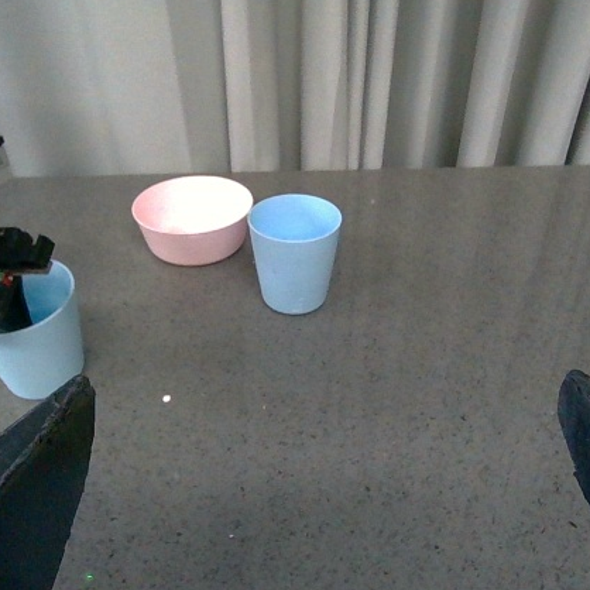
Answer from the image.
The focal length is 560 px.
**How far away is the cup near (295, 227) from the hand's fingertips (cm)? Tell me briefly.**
My estimate: 40.4 cm.

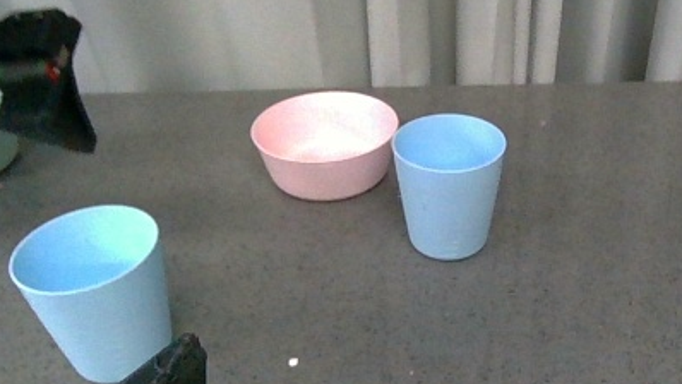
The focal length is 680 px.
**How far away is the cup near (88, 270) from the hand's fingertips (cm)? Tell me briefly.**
My estimate: 36.8 cm.

